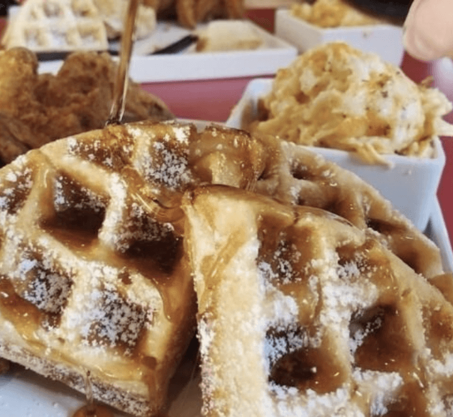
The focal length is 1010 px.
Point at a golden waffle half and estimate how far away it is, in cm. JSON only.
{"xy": [342, 200], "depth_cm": 39.5}
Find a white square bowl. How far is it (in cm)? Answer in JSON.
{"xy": [386, 180], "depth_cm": 48.4}
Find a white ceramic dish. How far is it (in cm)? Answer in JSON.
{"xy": [199, 60], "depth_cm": 78.1}
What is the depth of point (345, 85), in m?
0.502
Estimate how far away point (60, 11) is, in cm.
80.1
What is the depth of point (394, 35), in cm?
83.1
